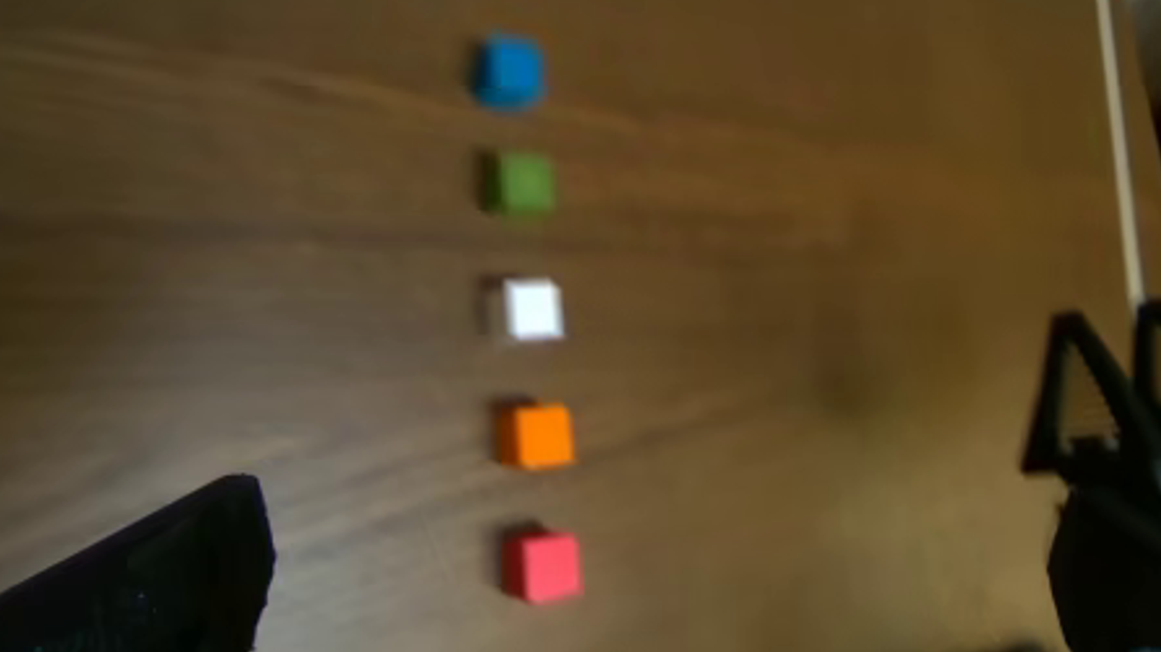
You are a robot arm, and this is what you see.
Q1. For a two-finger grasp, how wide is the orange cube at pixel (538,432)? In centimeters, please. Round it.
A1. approx. 3 centimeters

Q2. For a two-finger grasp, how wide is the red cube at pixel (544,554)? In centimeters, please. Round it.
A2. approx. 3 centimeters

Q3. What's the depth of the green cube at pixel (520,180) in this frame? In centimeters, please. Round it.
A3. approx. 42 centimeters

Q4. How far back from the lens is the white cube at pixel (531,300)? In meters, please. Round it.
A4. approx. 0.41 meters

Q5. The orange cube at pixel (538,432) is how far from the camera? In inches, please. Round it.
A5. approx. 16 inches

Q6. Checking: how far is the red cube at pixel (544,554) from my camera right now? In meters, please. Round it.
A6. approx. 0.38 meters

